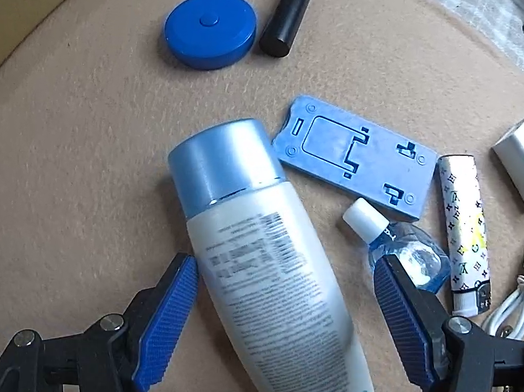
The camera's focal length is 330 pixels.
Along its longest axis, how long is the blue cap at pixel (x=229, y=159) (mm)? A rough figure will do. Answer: 40
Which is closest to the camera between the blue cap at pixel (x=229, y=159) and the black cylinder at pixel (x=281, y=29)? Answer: blue cap
